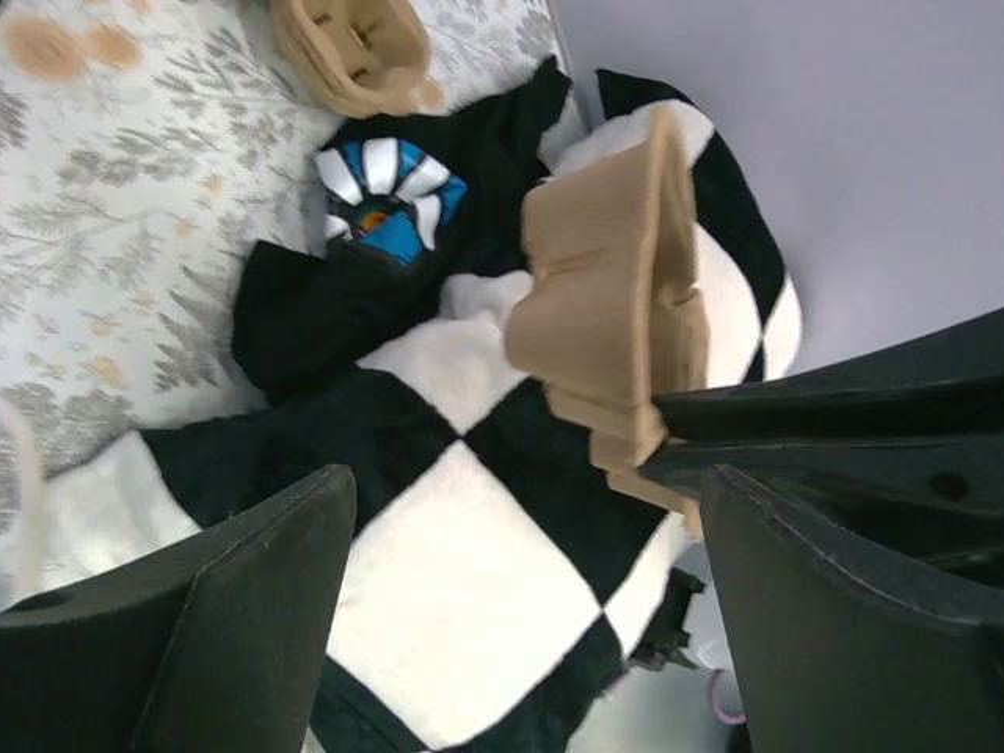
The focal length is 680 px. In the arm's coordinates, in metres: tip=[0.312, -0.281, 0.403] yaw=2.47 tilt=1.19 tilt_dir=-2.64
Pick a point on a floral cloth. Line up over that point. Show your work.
Floral cloth: pixel (99, 129)
Where the gripper would land: (121, 479)
Offset right in the picture ≈ -0.028 m
Offset up in the picture ≈ 0.227 m
Picture right, in the arm's axes = (cos(yaw), sin(yaw)) = (cos(2.47), sin(2.47)) = (-0.783, 0.622)
Picture up, in the arm's axes = (-sin(yaw), cos(yaw)) = (-0.622, -0.783)
Move = offset right × picture right + offset up × picture up = -0.028 × (-0.783, 0.622) + 0.227 × (-0.622, -0.783) = (-0.119, -0.195) m
New position = tip + move = (0.312, -0.281) + (-0.119, -0.195) = (0.193, -0.476) m
Length of the move = √((-0.119)² + (-0.195)²) = 0.228 m
Lined up already (within 0.02 m)? 0.228 ≥ 0.02, so no
